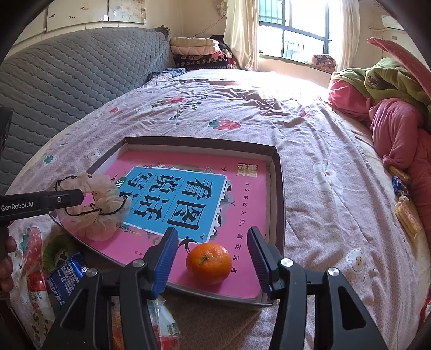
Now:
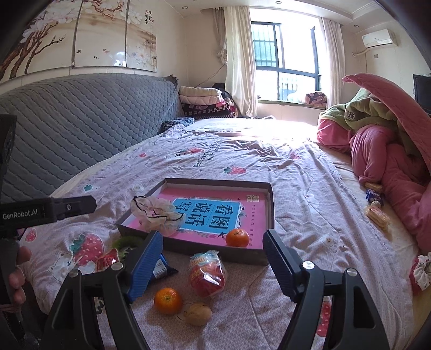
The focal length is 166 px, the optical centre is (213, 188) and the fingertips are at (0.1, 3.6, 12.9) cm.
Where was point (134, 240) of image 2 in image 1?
[65, 241]
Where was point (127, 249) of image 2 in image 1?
[62, 253]
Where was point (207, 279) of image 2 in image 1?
out of view
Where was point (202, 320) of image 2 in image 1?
out of view
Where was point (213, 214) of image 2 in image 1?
[178, 197]
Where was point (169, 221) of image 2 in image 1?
[104, 215]
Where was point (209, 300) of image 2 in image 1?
out of view
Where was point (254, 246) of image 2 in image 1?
[241, 271]
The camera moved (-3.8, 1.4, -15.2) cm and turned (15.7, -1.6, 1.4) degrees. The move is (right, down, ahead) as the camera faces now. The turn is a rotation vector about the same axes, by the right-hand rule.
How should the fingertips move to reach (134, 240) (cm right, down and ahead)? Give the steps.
Same point in image 1: (65, 241)
Lens distortion: too large to triangulate
Estimated depth: about 27.4 cm
Right of the camera: about -15.0 cm
Down from the camera: about 9.8 cm
From the fingertips = (right, down, depth) - fingertips = (-15.0, 9.8, 27.4) - (0.1, 3.6, 12.9) = (-15.1, 6.2, 14.5) cm
Between the fingers? no
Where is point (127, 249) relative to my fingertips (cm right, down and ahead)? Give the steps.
Same point in image 1: (62, 253)
Lens distortion: too large to triangulate
Estimated depth: about 26.6 cm
Right of the camera: about -16.2 cm
Down from the camera: about 11.5 cm
From the fingertips = (right, down, depth) - fingertips = (-16.2, 11.5, 26.6) - (0.1, 3.6, 12.9) = (-16.3, 7.9, 13.7) cm
Between the fingers? no
